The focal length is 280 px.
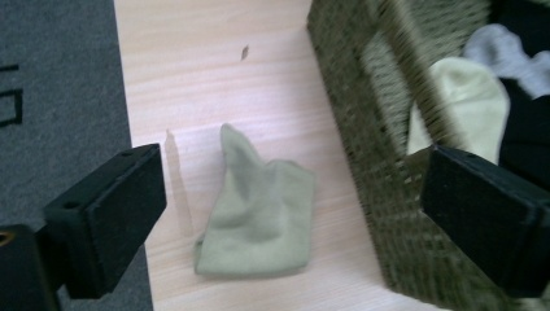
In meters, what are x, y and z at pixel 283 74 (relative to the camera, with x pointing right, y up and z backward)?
(0.008, 0.077, -0.266)

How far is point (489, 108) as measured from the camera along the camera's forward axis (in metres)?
0.247

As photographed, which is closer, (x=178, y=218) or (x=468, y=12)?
(x=178, y=218)

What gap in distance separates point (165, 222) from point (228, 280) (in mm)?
66

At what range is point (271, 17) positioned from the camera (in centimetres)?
28.3

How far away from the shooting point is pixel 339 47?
0.735ft

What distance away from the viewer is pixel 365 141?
0.702 ft

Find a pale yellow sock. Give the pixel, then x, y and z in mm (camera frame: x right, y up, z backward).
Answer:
(471,97), at (183, 54, -260)

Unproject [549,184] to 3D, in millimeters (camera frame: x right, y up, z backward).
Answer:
(233, -25, -238)

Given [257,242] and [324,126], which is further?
[324,126]

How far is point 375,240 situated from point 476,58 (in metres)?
0.208

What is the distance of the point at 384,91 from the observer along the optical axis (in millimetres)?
266

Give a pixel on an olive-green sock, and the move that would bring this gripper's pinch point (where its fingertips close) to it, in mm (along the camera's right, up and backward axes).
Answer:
(260,214), offset (-21, -43, -105)

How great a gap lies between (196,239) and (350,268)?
0.124m

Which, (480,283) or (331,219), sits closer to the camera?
(480,283)

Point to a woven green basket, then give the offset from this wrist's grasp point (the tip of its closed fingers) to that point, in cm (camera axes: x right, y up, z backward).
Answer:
(363, 97), offset (5.5, 4.4, -9.2)

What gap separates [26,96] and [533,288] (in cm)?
116.6

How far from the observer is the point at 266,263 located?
213 mm

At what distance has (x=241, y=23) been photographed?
27.8 centimetres

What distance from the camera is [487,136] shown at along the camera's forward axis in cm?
24.4
